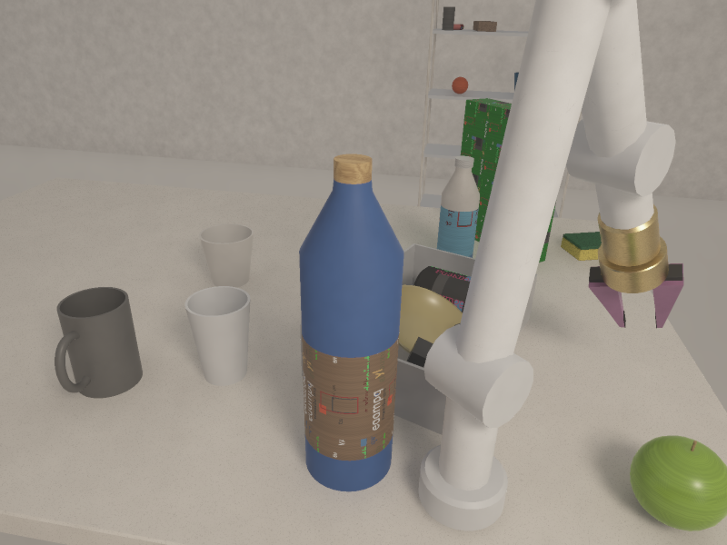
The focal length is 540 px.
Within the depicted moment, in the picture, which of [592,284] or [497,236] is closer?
[497,236]

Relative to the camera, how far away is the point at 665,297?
57.2 centimetres

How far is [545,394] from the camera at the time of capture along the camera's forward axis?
2.158 ft

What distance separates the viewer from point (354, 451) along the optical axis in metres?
0.498

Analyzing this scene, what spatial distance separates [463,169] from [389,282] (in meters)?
0.494

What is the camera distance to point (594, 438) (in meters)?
0.593

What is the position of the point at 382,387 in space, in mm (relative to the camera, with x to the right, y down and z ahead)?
(16, 101, 478)

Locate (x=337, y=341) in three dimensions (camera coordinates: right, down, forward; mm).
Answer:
(-21, 56, 446)

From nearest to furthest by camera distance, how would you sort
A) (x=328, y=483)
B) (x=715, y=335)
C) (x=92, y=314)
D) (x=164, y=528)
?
(x=164, y=528)
(x=328, y=483)
(x=92, y=314)
(x=715, y=335)

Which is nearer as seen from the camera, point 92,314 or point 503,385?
point 503,385

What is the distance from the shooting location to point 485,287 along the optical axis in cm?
40.7

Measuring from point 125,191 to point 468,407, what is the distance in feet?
3.769

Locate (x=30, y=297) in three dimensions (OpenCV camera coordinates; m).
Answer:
(-0.516, 0.039, 0.842)

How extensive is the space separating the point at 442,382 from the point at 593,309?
501 mm

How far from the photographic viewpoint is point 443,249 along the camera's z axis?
927mm

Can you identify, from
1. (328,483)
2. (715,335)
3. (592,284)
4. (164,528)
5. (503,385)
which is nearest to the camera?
(503,385)

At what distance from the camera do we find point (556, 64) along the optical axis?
0.347 m

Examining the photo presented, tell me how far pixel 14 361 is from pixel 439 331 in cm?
54.9

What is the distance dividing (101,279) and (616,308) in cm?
77.7

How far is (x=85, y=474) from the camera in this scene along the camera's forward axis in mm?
531

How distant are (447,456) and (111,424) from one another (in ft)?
1.211

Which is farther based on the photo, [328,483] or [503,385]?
[328,483]

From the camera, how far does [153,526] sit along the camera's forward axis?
1.577ft
